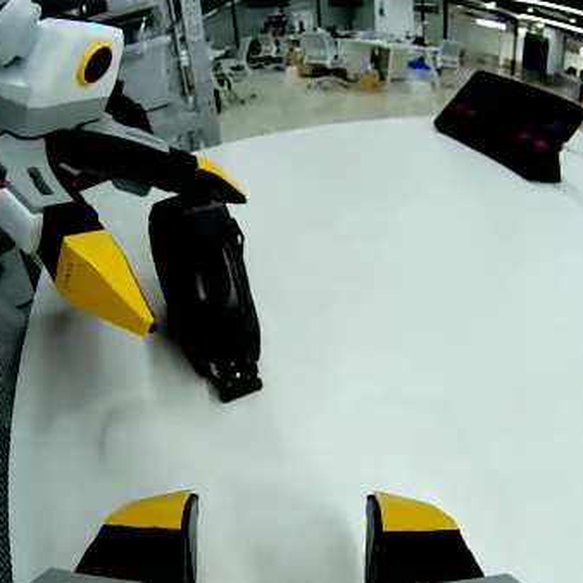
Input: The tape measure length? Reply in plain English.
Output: The physical length of the tape measure comes to roughly 4.5 in.
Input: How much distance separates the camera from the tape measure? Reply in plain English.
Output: Judging by eye, the tape measure is 7.2 in from the camera.
